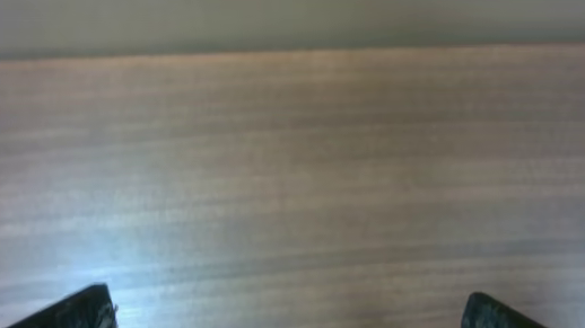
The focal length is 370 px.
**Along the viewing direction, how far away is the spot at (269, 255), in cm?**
31.6

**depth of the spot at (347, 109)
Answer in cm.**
37.7

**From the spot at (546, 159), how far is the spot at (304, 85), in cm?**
24.9

